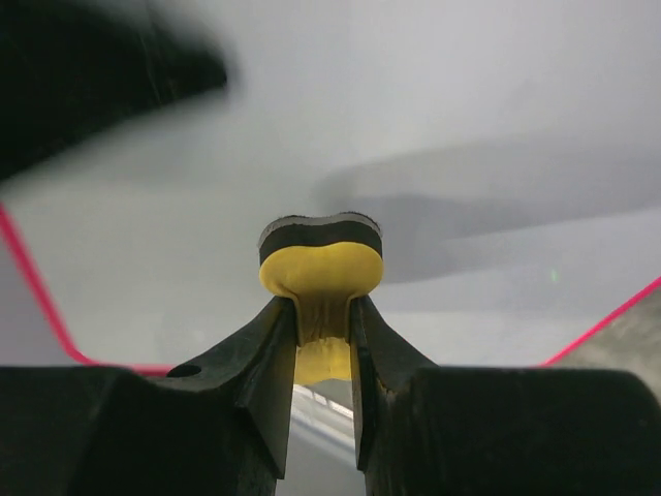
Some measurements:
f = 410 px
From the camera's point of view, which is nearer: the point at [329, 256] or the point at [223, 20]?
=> the point at [329, 256]
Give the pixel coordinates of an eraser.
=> [320, 264]
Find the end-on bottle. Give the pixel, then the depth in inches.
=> no end-on bottle visible
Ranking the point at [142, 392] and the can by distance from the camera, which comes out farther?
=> not in view
